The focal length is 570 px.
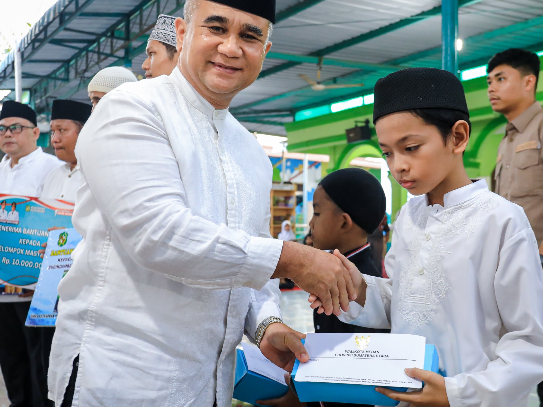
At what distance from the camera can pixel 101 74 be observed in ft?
9.63

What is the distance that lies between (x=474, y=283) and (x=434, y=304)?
11cm

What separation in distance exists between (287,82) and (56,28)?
17.6 ft

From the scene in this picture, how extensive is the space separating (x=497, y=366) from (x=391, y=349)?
0.75 ft

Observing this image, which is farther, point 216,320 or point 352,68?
point 352,68

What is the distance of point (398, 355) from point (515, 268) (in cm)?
33

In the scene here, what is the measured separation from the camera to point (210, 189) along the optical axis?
4.27ft

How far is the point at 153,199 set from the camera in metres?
1.14

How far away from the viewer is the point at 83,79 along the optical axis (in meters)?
13.1

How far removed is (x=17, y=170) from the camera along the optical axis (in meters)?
3.72

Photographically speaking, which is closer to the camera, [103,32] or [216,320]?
[216,320]

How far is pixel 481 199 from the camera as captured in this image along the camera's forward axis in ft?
4.46

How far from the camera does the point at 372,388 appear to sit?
45.8 inches

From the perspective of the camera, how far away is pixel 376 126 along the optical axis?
1500 mm

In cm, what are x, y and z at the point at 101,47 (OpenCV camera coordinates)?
(-340, -315, 1189)

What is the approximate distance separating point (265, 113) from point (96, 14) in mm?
7406

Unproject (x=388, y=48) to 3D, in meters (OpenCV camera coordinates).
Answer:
(2.31, -3.06, 11.13)

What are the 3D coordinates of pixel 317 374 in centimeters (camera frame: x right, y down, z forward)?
(10, 36, 121)

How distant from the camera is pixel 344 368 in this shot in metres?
1.21

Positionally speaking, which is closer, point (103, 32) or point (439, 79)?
point (439, 79)

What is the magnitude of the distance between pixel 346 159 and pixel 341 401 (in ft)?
47.4
